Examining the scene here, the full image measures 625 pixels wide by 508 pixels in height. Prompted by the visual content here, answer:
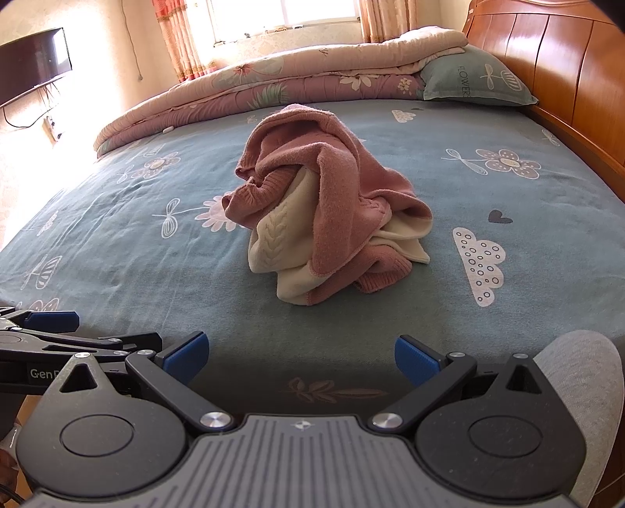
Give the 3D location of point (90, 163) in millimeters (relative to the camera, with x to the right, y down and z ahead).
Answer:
(-1119, -558, 1161)

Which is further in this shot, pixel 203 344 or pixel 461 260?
pixel 461 260

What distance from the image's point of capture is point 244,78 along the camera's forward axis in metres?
0.96

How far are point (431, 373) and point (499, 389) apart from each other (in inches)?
1.47

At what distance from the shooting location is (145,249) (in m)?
0.45

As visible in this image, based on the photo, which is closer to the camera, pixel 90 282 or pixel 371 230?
pixel 371 230

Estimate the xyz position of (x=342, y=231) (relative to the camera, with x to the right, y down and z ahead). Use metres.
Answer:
(0.034, -0.033, 0.252)

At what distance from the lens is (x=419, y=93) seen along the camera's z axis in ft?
2.84

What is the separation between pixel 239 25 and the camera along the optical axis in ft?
6.41

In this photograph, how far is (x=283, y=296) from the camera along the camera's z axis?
31.1 centimetres

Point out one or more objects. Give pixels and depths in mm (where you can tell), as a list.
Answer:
- wooden headboard (555, 67)
- wall television (35, 63)
- bed (129, 281): 403 mm
- grey-clad knee (586, 375)
- sweater (326, 203): 247 mm

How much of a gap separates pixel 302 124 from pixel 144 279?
1.045 ft

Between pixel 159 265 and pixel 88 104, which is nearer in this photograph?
pixel 159 265

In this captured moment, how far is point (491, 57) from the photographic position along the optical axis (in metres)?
0.70

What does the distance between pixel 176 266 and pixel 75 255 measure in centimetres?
33.2

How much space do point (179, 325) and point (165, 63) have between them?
9.672ft

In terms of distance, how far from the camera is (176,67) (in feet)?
6.87

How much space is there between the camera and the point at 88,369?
0.223 feet
